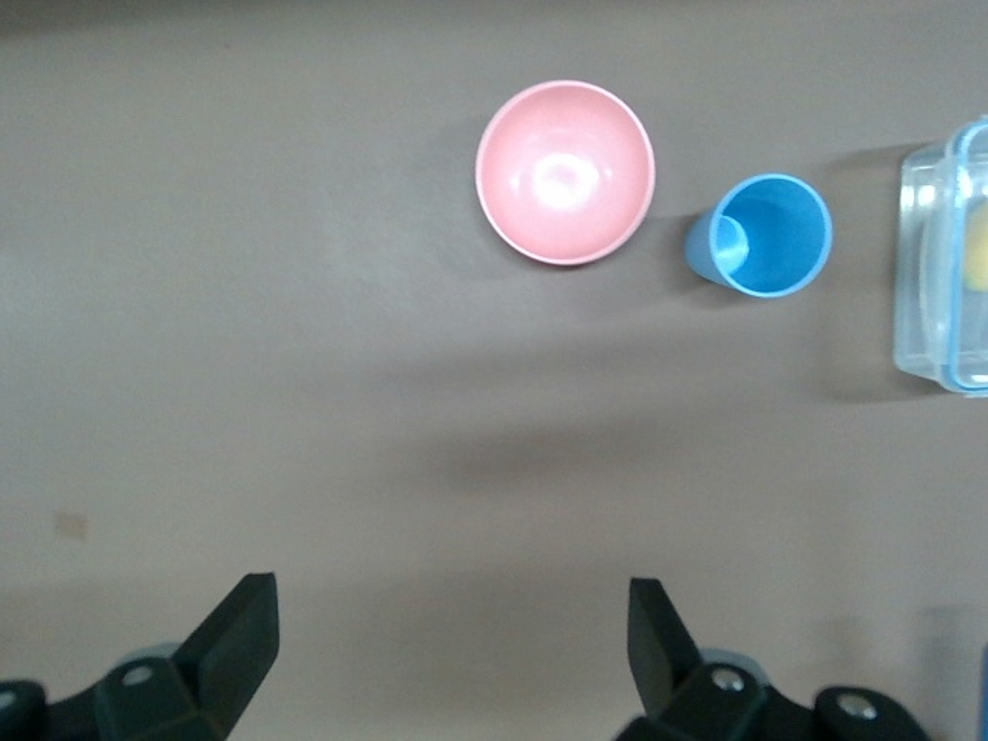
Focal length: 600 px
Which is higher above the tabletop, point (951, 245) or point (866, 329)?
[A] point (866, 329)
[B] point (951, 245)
B
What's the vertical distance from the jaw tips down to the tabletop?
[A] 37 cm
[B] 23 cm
A
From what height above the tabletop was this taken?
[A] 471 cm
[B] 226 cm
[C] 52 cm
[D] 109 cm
C
